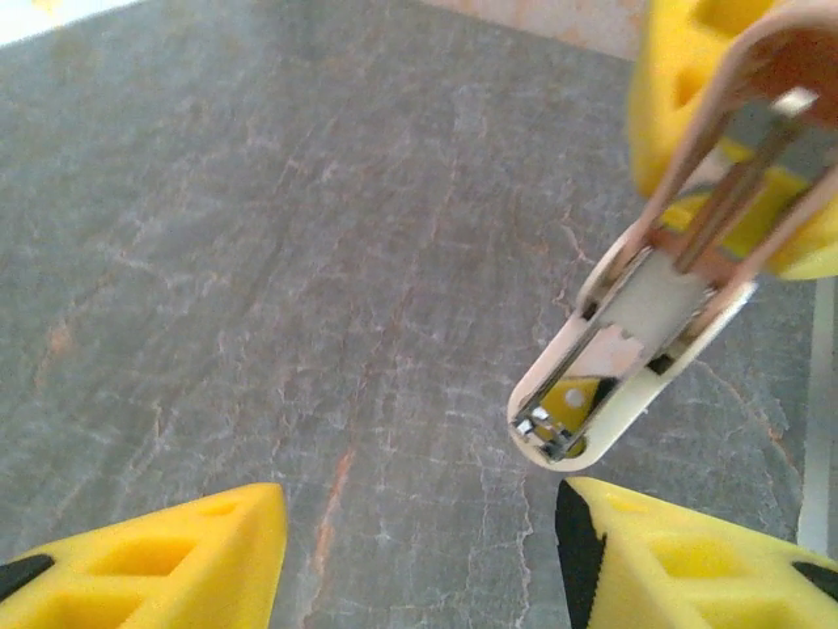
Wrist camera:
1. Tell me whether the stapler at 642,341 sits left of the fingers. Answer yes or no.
No.
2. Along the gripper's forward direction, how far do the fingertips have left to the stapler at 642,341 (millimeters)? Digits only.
31
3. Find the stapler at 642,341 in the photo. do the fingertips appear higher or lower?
Lower.
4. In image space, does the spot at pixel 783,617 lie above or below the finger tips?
Below.
